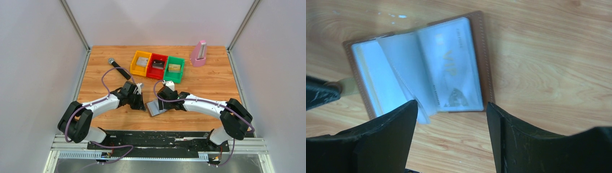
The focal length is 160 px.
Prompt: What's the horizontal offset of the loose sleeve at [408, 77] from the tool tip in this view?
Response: 0.047m left

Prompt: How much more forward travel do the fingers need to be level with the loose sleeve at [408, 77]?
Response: 0.032m

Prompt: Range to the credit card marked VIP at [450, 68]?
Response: 0.165m

